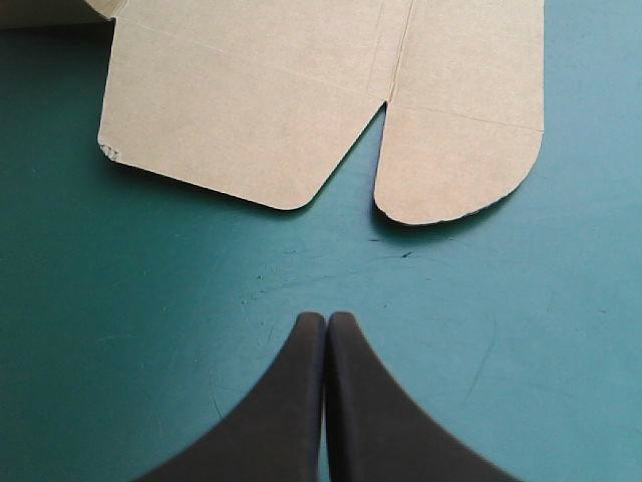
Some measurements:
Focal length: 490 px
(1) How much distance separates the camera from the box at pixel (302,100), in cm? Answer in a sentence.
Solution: The depth of the box at pixel (302,100) is 31.8 centimetres.
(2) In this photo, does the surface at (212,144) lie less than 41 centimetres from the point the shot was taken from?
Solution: Yes.
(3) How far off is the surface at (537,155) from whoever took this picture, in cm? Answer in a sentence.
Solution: Along the camera's viewing axis, the surface at (537,155) is 30.3 centimetres out.
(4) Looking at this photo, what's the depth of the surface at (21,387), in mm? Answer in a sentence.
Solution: The z-distance from the camera to the surface at (21,387) is 230 millimetres.
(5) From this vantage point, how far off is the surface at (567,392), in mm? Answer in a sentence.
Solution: Relative to the camera, the surface at (567,392) sits at a depth of 237 millimetres.
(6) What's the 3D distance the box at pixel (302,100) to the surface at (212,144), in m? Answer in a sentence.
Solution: The 3D distance between the box at pixel (302,100) and the surface at (212,144) comes to 0.065 metres.
